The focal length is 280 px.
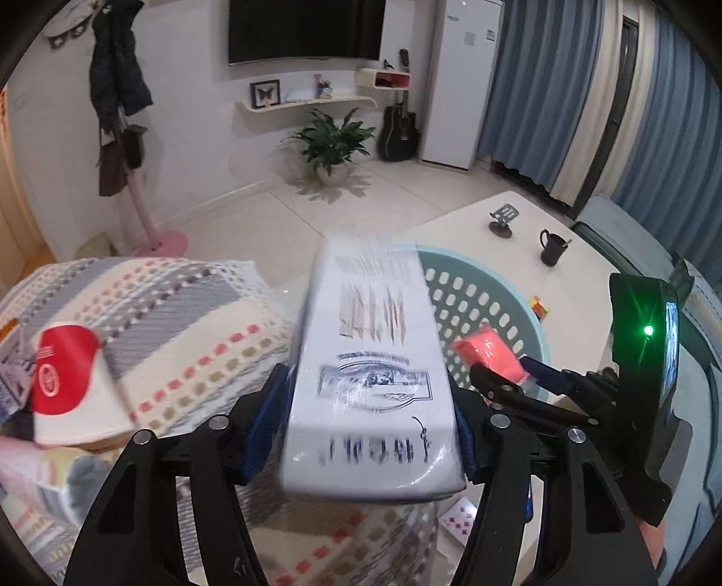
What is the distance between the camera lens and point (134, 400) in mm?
113

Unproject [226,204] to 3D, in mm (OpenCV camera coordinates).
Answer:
(-889, -620, 1600)

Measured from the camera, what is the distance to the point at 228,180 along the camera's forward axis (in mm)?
1512

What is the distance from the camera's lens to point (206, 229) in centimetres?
142.6

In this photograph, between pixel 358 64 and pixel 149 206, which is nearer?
pixel 149 206

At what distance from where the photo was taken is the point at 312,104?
1.51 m

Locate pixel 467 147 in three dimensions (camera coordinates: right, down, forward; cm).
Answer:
(92.3, -132.5, 204.4)

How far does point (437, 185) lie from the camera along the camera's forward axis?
1.96 meters

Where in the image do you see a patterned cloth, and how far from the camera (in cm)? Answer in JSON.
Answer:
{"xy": [181, 325], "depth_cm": 15.1}

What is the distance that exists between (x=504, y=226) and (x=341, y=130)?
46.91 inches

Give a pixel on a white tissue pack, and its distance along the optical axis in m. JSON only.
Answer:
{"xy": [370, 352], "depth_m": 0.103}

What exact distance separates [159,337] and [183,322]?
0.064 ft

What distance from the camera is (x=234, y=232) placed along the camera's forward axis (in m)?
1.42

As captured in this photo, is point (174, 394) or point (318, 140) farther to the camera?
point (318, 140)

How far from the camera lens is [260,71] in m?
1.14

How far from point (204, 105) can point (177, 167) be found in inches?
15.48

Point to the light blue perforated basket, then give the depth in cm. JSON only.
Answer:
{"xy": [479, 293], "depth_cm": 34.7}

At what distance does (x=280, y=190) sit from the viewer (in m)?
1.74

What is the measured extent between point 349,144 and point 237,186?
77.2 centimetres

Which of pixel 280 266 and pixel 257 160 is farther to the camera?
pixel 257 160

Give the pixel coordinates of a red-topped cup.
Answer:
[63, 379]
